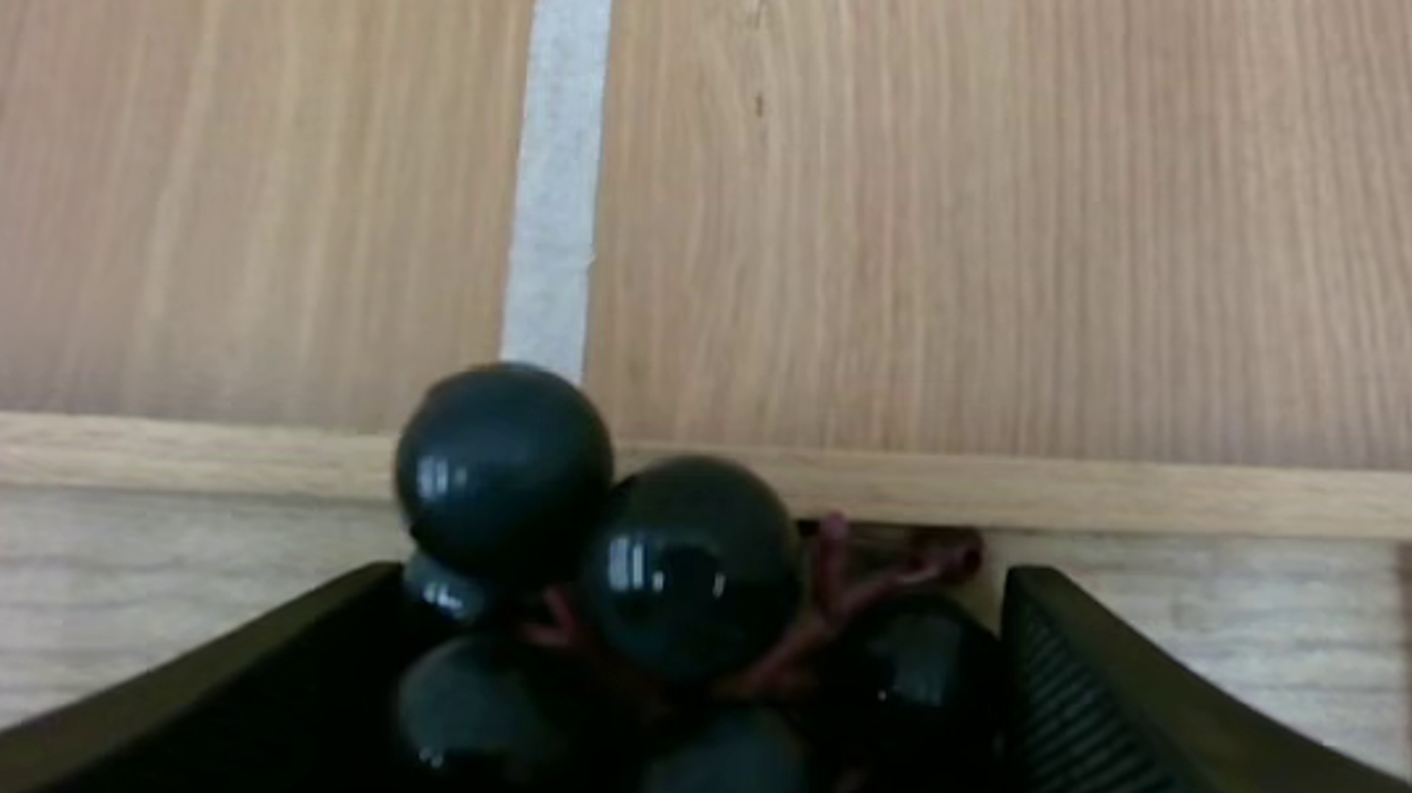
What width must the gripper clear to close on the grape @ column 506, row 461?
2 cm
